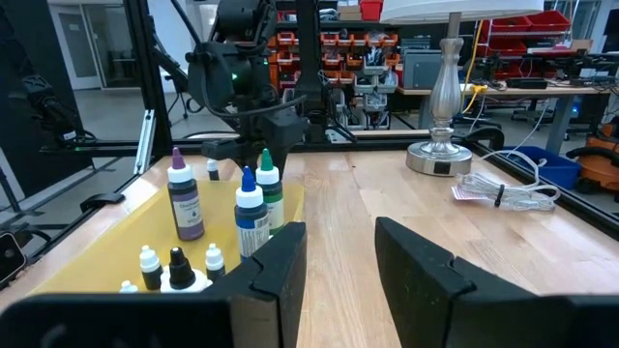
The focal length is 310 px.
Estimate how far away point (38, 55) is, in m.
2.30
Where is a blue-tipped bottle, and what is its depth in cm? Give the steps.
Position in the image: (250, 209)
Opposite edges: (235, 214), (267, 211)
Size in the image = sqrt((267 - 235)**2 + (214 - 211)**2) = 32 px
Real size ~ 3.2 cm
Depth = focal length * real size / size in the image = 310 * 3.2 / 32 = 31.0 cm
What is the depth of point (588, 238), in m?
0.40
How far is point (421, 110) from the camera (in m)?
2.42
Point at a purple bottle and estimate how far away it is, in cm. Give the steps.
Position in the image: (181, 185)
Opposite edges: (174, 148), (192, 239)
Size in the image = sqrt((192 - 174)**2 + (239 - 148)**2) = 93 px
Real size ~ 11.7 cm
Depth = focal length * real size / size in the image = 310 * 11.7 / 93 = 39.0 cm
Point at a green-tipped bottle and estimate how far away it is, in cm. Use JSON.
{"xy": [267, 173], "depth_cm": 36.0}
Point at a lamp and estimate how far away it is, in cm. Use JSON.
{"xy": [437, 158], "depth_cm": 59.3}
